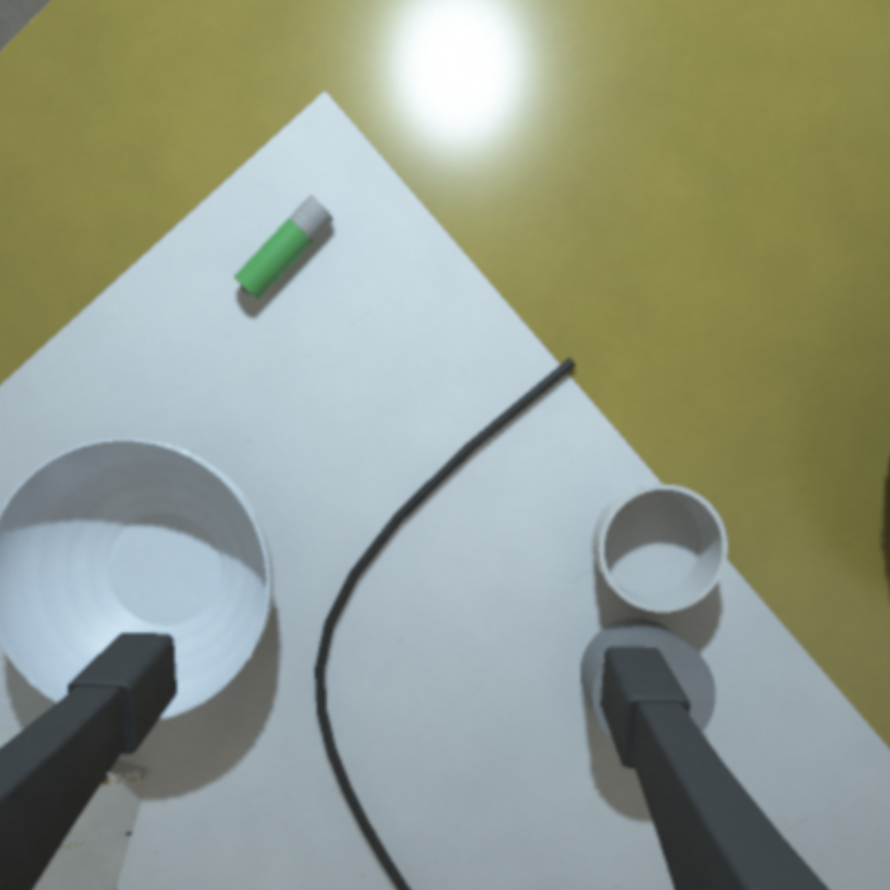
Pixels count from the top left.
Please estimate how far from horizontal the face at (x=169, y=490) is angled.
32°
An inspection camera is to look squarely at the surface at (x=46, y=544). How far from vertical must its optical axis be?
46°
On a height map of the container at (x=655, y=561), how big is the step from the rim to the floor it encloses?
28 mm
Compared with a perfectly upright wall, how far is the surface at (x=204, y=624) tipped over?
63°
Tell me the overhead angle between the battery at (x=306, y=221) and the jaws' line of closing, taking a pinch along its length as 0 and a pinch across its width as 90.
48°
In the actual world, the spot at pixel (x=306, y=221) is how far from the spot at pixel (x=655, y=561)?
218 mm
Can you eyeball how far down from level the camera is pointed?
88°
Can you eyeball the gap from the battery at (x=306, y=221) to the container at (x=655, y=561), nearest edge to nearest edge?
177 mm
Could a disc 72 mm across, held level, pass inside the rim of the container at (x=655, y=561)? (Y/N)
N
